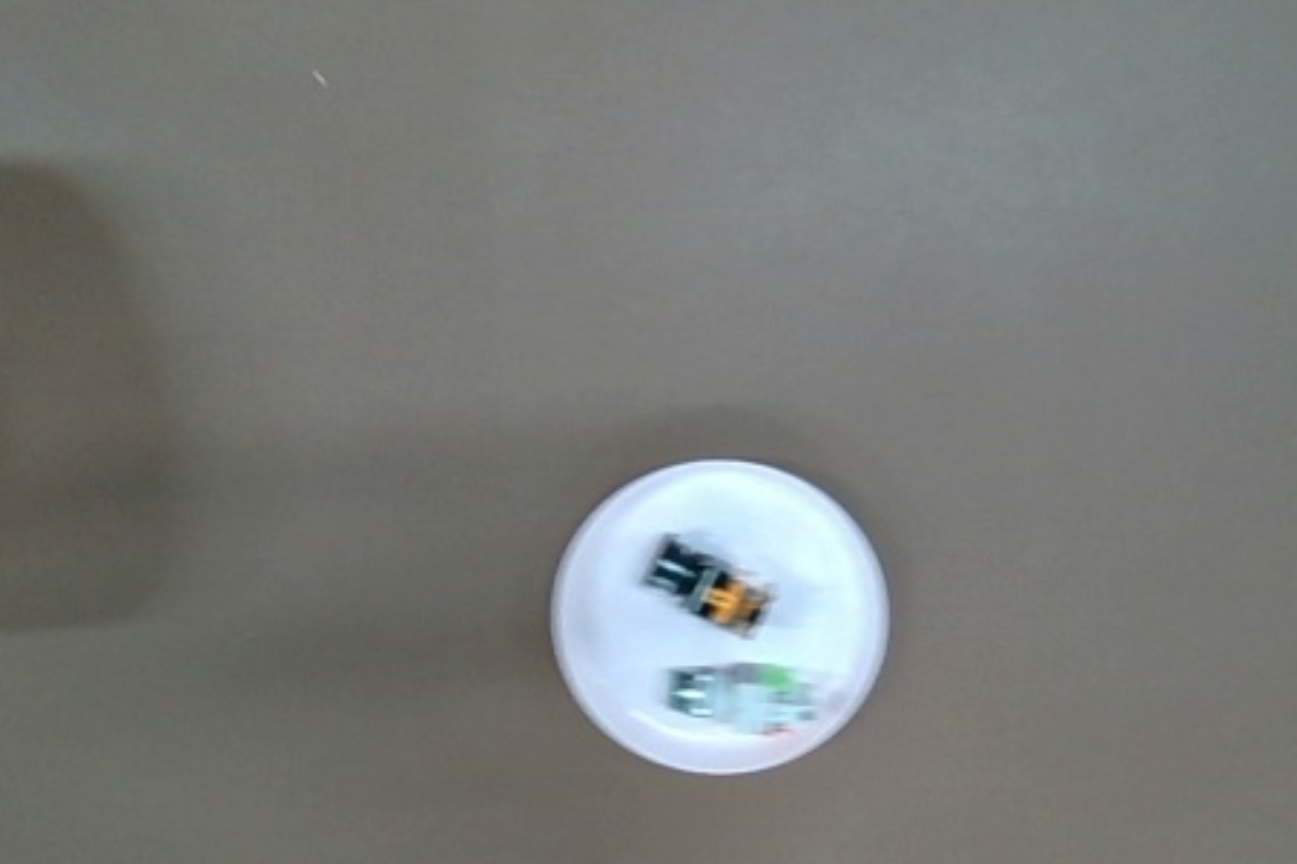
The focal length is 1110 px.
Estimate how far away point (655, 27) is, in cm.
57.1
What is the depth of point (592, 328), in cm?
60.6
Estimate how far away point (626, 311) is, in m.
0.604
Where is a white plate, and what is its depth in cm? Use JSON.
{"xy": [753, 518], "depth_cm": 62.6}
